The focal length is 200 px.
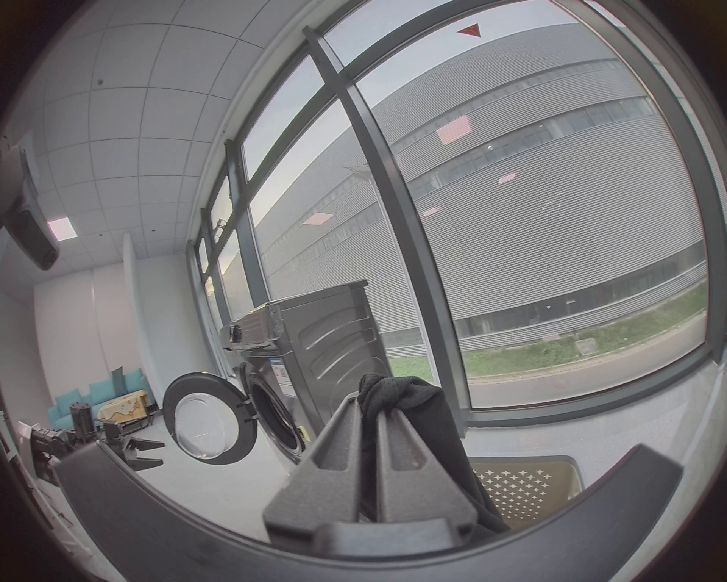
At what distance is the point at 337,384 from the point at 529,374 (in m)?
0.79

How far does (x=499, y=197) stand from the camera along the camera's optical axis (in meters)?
0.60

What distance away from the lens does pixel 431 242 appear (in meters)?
0.78

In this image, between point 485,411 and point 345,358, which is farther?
point 485,411

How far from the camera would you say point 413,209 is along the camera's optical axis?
784mm

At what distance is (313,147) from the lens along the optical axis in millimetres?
1107

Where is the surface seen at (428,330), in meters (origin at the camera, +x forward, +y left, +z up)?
(0.771, -0.260, -0.166)

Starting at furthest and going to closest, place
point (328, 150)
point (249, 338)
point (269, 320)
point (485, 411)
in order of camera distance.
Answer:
point (328, 150) > point (485, 411) > point (249, 338) > point (269, 320)

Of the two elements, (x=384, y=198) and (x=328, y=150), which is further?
(x=328, y=150)

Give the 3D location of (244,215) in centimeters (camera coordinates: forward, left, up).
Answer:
(173.9, 121.3, 76.3)

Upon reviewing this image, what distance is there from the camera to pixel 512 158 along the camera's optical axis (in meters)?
0.53

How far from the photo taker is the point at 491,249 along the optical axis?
0.65 meters

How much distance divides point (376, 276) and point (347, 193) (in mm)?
487

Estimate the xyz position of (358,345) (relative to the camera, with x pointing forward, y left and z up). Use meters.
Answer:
(0.623, 0.019, -0.178)

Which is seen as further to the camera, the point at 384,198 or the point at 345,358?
the point at 384,198

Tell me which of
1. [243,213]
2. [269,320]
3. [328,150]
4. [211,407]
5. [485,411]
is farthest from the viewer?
[243,213]

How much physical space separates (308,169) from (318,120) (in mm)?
352

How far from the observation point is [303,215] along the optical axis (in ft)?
4.16

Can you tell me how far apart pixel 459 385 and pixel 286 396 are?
2.277 feet

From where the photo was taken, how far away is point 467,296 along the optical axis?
0.74 m

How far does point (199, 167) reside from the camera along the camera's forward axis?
1.83 meters

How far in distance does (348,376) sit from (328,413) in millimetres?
125

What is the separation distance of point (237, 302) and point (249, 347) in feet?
7.04
